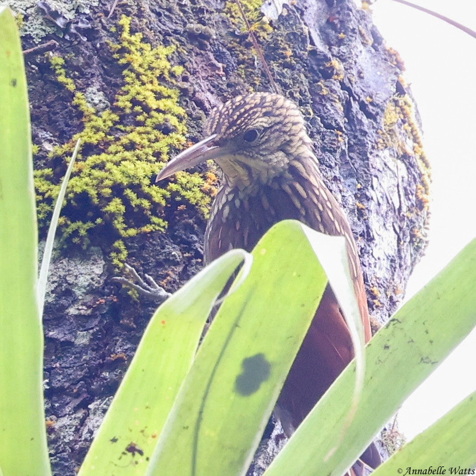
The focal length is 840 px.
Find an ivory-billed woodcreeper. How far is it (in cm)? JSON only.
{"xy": [265, 201], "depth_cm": 36.1}
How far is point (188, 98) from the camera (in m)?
0.37
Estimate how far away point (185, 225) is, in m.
0.34
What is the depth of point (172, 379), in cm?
22.6
